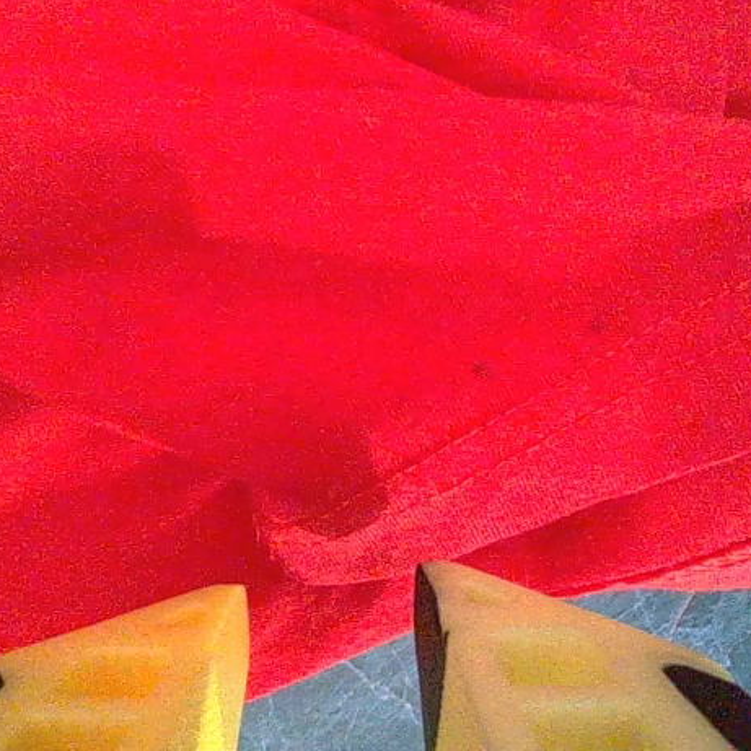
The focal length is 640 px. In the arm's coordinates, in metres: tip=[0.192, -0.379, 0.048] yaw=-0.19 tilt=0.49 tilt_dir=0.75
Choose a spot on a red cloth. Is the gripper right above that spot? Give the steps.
Red cloth: at (300, 285)
Spot straight below the gripper: (324, 590)
Offset right in the image ≈ -0.003 m
Offset up in the image ≈ 0.045 m
Image right, in the arm's axes = (cos(yaw), sin(yaw)) = (cos(-0.19), sin(-0.19)) = (0.982, -0.189)
Image up, in the arm's axes = (-sin(yaw), cos(yaw)) = (0.189, 0.982)
Move = offset right × image right + offset up × image up = -0.003 × (0.982, -0.189) + 0.045 × (0.189, 0.982) = (0.006, 0.045) m
Target = tip + move = (0.192, -0.379) + (0.006, 0.045) = (0.198, -0.334) m
Distance to move = √(0.006² + 0.045²) = 0.045 m
Lined up (within 0.02 m)? 0.045 ≥ 0.02, so no
